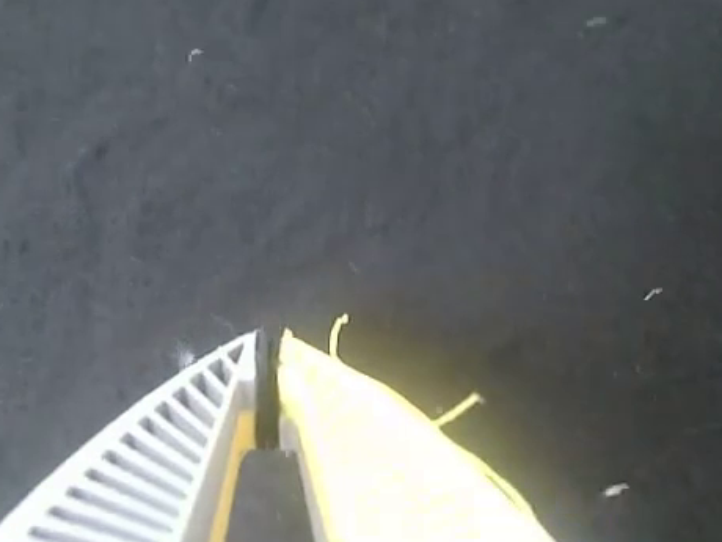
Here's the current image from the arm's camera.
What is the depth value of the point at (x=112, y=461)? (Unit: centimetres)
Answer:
9.4
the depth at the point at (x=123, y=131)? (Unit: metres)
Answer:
0.163
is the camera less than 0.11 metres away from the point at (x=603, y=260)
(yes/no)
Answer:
No.
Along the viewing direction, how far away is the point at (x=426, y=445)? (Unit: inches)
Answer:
3.9
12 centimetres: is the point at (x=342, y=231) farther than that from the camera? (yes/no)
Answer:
Yes.
